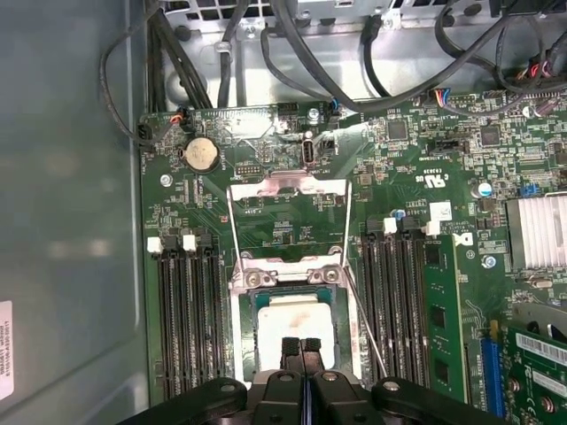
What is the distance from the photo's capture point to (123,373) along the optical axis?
18.7 centimetres

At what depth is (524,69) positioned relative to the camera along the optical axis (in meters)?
0.23

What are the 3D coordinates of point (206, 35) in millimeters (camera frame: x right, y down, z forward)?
(-52, -126, 243)

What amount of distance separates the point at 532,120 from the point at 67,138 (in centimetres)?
26.0

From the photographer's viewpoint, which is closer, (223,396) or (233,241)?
(223,396)

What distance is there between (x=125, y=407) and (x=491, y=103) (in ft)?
0.92

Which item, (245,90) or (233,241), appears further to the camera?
(245,90)

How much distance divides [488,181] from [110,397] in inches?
9.67

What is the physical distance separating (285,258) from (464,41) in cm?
19.2

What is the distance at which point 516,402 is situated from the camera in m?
0.19

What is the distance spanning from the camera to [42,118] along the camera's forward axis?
0.13 meters

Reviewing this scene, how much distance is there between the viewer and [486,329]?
0.21 m

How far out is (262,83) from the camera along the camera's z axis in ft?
0.78

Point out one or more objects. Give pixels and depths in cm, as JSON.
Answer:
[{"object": "cpu cover", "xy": [289, 179], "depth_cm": 21.6}]

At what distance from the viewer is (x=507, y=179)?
21.7 centimetres

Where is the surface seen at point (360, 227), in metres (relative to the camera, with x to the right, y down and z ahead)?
(0.048, 0.007, 0.215)

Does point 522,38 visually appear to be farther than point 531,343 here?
Yes

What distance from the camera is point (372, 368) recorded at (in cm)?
20.8
